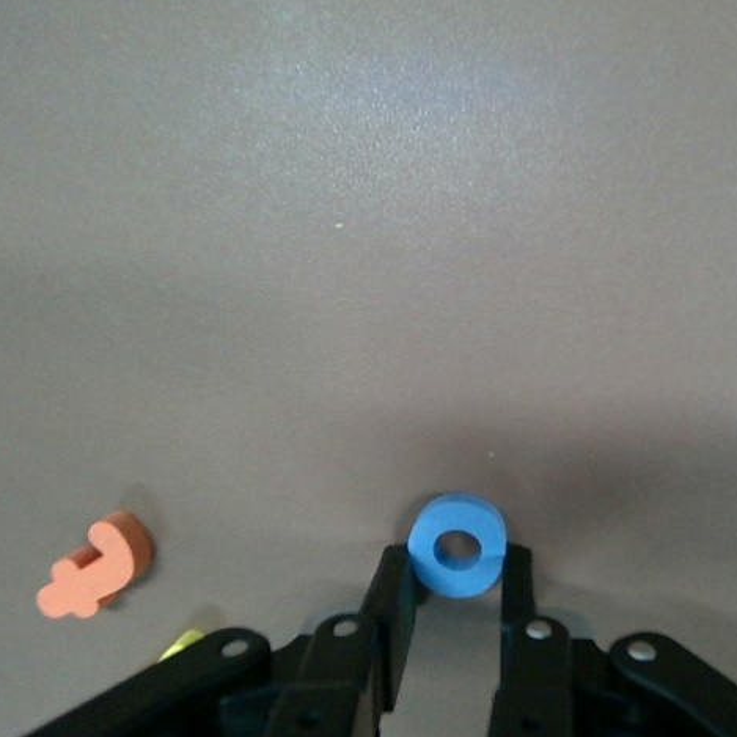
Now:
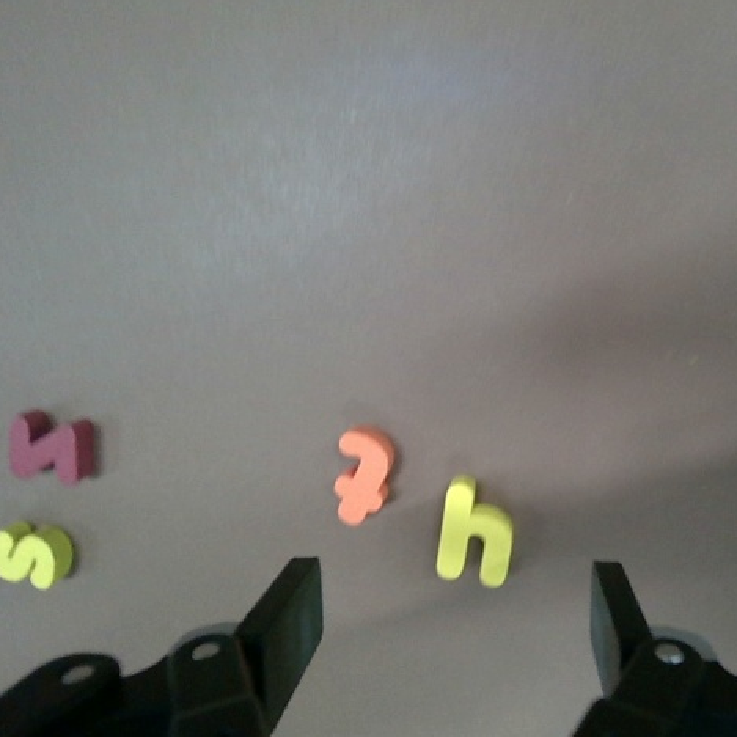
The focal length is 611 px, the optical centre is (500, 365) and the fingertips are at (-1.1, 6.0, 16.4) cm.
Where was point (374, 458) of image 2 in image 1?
[120, 562]
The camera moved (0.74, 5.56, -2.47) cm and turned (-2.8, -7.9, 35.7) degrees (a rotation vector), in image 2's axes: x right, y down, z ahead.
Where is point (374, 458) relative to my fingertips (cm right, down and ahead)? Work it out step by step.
Match in image 1: (120, 562)
Lens distortion: small
Without the rotation = (120, 562) rotated by (2.8, 7.9, -35.7) degrees = (389, 667)
Disparity in y = 667 - 458 = 209 px
Pixels from centre = 667 - 365 = 302 px
Depth = (focal length * move down - pixels from centre * move ahead) / disparity = (611 * 5.56 - 302 * (-2.47)) / 209 = (3397.16 - (-745.94)) / 209 = 4143.1 / 209 = 19.8 cm
Right of the camera = (x - centre x) * depth / focal length = (374 - 500) * 19.8 / 611 = -4.1 cm
Down from the camera = (y - centre y) * depth / focal length = (458 - 365) * 19.8 / 611 = 3.0 cm
Offset = (right, down, depth) - fingertips = (-4.1, 3.0, 19.8) - (-1.1, 6.0, 16.4) = (-3.0, -3.0, 3.4) cm
Between the fingers? no
